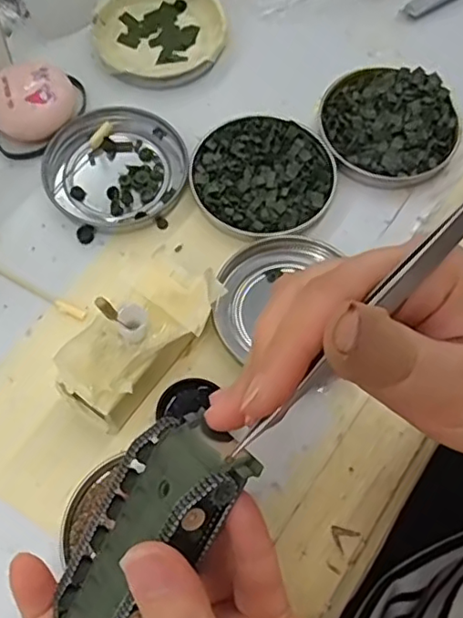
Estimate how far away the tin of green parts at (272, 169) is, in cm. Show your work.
Edges: (189, 177), (336, 177)
True span ≈ 8.1 cm
Span in the image = 336 - 189 = 147 px
Focal length ≈ 600 px
Distance = focal length · true span / span in the image = 600 · 8.1 / 147 = 33.1 cm
